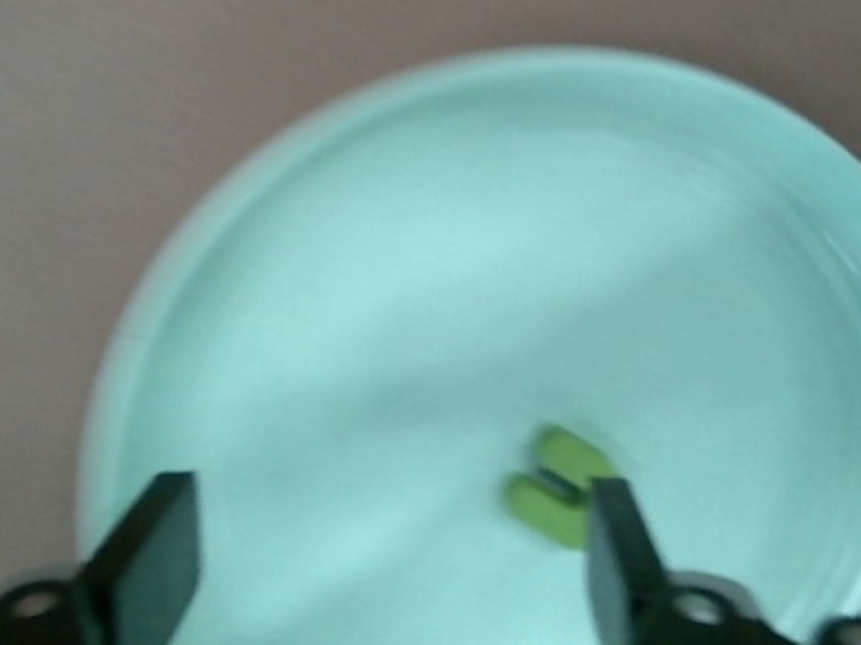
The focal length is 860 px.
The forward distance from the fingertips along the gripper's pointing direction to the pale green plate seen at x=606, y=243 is 0.04m.
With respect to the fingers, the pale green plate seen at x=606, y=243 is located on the right.
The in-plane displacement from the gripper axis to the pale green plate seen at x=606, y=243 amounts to 0.05m to the right and 0.05m up.
